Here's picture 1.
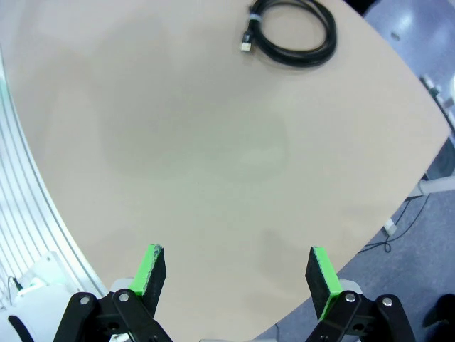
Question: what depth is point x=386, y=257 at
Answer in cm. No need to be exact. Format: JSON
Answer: {"result_cm": 118}

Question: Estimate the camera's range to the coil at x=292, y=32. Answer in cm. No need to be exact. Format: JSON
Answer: {"result_cm": 35}

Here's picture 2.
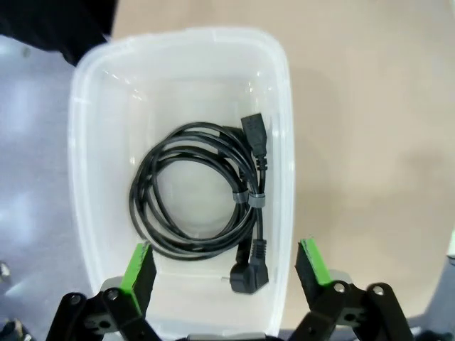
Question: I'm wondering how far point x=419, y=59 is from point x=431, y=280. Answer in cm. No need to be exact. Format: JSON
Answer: {"result_cm": 39}

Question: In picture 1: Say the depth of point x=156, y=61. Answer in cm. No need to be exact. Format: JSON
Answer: {"result_cm": 34}

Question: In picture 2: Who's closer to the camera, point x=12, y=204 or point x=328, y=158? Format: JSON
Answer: {"result": "point x=328, y=158"}

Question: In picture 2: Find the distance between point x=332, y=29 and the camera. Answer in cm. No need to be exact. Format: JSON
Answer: {"result_cm": 30}

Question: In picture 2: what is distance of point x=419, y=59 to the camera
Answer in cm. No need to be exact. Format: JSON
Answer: {"result_cm": 29}

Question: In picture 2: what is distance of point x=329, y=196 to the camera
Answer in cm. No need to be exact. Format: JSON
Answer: {"result_cm": 33}

